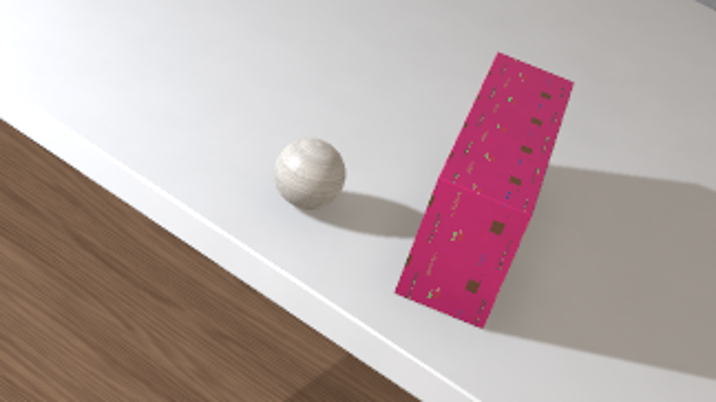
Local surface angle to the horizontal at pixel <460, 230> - 90°
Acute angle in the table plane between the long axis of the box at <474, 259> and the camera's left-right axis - 74°
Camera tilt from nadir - 59°
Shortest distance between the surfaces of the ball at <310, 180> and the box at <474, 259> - 7.1 cm
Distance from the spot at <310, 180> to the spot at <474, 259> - 14.7 cm
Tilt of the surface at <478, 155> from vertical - 90°
